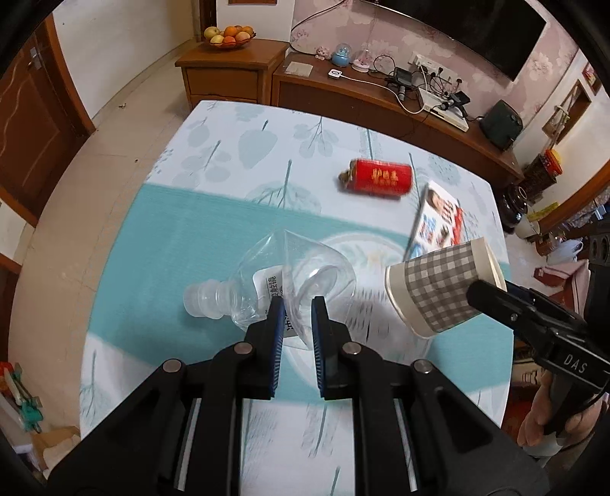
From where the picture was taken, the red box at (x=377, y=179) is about 31 centimeters away.
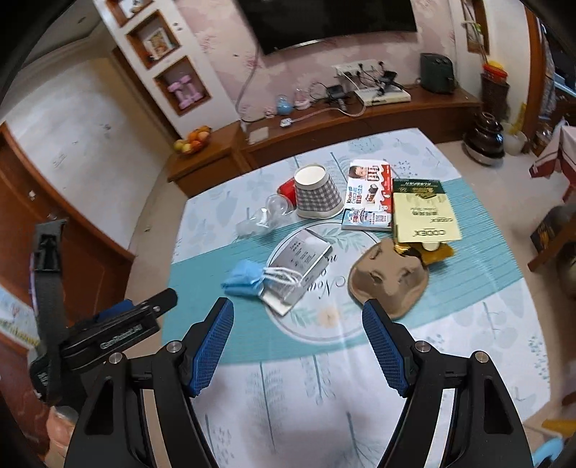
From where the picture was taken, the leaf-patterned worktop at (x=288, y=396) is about 25 centimeters away.
